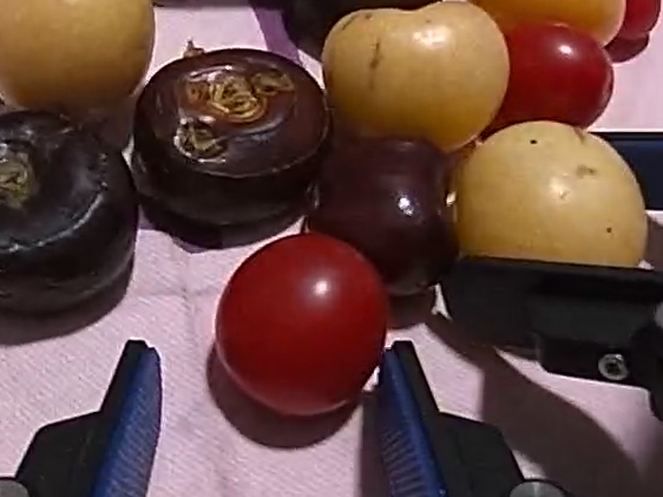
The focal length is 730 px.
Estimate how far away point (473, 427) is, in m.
0.096
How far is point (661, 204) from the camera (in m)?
0.146
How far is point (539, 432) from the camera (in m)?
0.128
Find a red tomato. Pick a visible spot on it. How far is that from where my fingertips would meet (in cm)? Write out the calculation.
Where the fingertips would meet: pixel (264, 374), depth: about 13.1 cm
Red tomato: pixel (307, 311), depth: about 11.3 cm
Forward = object depth - fingertip depth = 11.3 - 13.1 = -1.8 cm
Right of the fingertips: about 0.7 cm
Down from the fingertips: about -1.5 cm
Total distance = sqrt(forward^2 + right^2 + down^2) = sqrt((-1.8)^2 + 0.7^2 + (-1.5)^2) = 2.4 cm
